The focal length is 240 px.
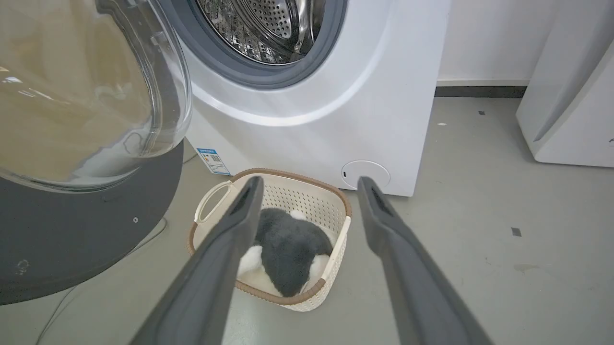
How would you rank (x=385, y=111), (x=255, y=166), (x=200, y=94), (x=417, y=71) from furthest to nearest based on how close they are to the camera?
(x=255, y=166), (x=200, y=94), (x=385, y=111), (x=417, y=71)

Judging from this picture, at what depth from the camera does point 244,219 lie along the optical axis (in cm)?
8.3

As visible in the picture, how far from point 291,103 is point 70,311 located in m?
0.744

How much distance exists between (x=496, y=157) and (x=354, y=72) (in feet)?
1.680

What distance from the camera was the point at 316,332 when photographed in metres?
0.434

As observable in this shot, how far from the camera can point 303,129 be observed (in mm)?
507

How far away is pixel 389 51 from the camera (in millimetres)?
345

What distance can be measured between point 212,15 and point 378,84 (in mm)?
421

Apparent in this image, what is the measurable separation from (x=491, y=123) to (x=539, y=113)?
0.526ft

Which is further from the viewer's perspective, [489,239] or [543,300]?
[489,239]

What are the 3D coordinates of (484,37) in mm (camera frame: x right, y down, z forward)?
(541, -402, 691)

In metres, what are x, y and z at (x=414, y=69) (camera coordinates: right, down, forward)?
(0.164, -0.152, 0.352)

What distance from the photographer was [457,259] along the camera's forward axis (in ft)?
1.558

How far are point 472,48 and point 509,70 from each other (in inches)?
5.72

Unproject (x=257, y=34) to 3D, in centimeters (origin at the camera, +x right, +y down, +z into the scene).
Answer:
(-14.7, -42.1, 72.7)

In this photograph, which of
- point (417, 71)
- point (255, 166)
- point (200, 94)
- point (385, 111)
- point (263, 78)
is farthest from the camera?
point (255, 166)

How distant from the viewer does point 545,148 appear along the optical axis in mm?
547

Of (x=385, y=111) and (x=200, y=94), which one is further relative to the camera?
(x=200, y=94)

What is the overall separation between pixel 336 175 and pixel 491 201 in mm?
373

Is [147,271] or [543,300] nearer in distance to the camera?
[543,300]

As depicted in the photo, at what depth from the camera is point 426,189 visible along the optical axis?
1.990 feet

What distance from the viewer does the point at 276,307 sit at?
0.477 meters

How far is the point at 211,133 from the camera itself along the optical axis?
2.019ft
